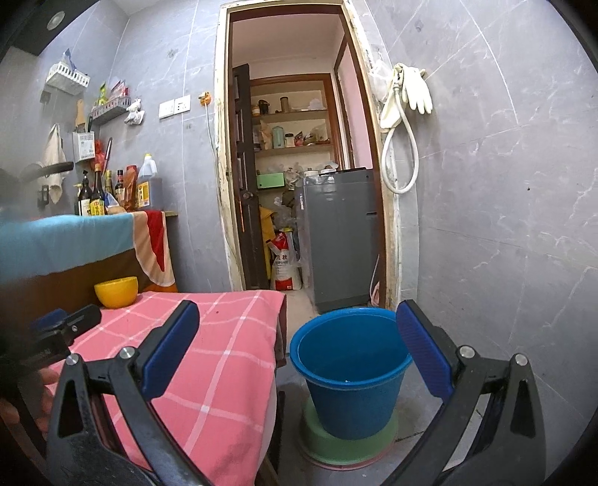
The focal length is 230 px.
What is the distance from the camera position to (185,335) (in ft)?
0.294

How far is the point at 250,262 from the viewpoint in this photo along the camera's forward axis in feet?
5.810

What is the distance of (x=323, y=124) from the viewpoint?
213.4 centimetres

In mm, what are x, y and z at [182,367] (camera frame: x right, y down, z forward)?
(-158, 183, 257)

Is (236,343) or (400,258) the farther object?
(400,258)

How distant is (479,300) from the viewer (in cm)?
52.3

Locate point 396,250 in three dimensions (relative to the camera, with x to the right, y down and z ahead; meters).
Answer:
(0.448, 0.056, 0.946)

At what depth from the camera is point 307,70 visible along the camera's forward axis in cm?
192.9

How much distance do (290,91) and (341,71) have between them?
62.2cm

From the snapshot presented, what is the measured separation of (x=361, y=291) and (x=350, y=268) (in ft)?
0.574

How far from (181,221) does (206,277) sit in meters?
0.269

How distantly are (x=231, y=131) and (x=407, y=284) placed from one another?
107.6cm

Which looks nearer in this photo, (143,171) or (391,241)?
(143,171)

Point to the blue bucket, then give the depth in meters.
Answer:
(351,374), 0.562 meters

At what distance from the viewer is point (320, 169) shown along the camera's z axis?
2.180 m

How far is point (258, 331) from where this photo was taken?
35.6 centimetres

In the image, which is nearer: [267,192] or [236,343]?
[236,343]

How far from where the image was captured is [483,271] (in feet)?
1.676
